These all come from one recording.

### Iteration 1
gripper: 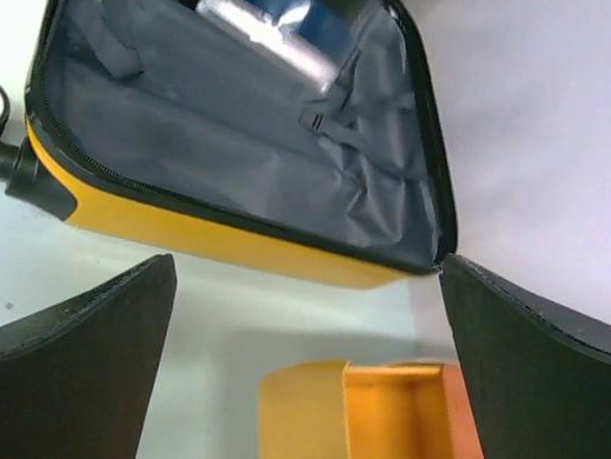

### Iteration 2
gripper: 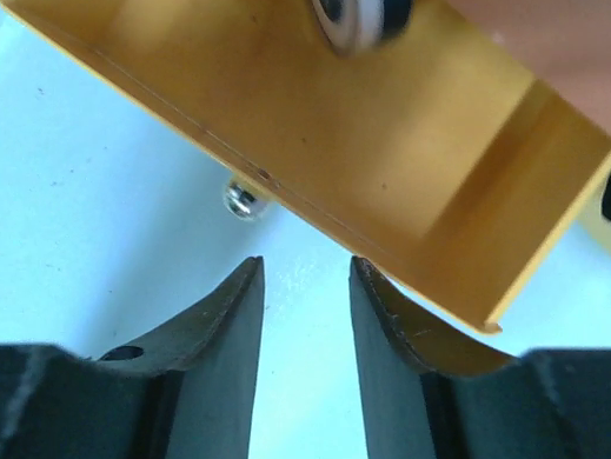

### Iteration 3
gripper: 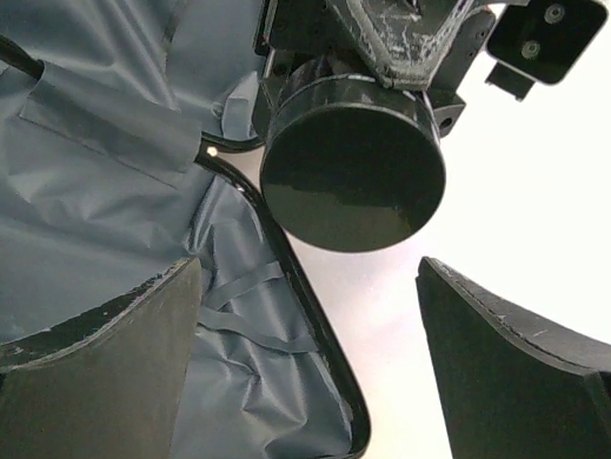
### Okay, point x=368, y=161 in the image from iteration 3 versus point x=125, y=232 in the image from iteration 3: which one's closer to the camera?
Going with point x=368, y=161 in the image from iteration 3.

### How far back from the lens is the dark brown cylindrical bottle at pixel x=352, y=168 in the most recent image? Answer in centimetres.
The depth is 10.7 centimeters.

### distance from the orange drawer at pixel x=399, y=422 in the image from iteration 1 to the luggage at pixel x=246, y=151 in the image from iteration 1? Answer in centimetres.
I get 28.8 centimeters.

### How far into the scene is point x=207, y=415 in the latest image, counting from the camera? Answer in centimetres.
It's about 45.1 centimeters away.

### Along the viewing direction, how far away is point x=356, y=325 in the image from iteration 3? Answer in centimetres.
Estimated at 57.3 centimeters.

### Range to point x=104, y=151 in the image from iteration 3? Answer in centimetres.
52.8 centimeters from the camera.

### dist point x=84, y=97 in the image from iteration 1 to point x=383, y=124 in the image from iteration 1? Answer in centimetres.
It comes to 34.5 centimeters.

